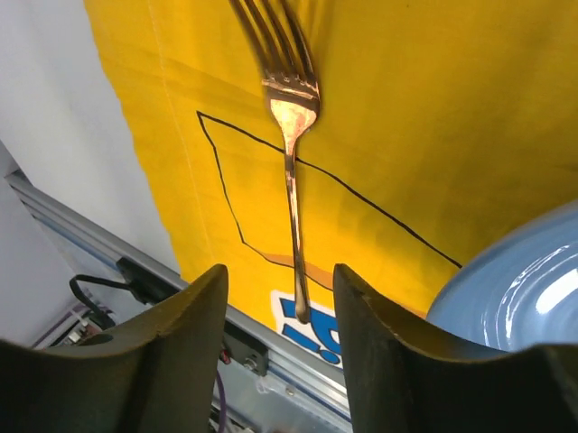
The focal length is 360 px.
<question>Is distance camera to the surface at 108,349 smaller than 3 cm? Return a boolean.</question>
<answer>false</answer>
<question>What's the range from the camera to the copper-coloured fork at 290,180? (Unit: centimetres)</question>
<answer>The camera is 15.6 cm from the copper-coloured fork at 290,180.</answer>
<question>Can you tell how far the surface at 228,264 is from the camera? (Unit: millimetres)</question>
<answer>Roughly 253 mm.</answer>
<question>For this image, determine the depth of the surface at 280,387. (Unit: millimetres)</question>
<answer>It's roughly 391 mm from the lens.</answer>
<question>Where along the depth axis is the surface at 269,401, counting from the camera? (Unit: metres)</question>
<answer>Estimated at 0.480 m.</answer>
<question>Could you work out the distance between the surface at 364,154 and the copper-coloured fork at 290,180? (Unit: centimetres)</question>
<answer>Somewhere around 4.0 cm.</answer>
